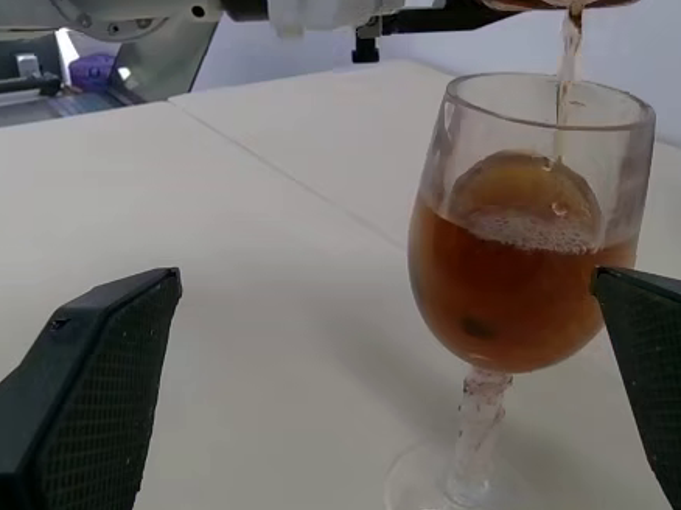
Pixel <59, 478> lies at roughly 2.4 inches from the camera.
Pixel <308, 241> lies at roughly 17.3 inches from the camera.
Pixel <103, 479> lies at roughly 2.8 inches from the camera.
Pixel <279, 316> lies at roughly 14.2 inches from the camera.
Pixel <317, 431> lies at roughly 11.3 inches from the camera.
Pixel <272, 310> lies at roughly 14.4 inches from the camera.
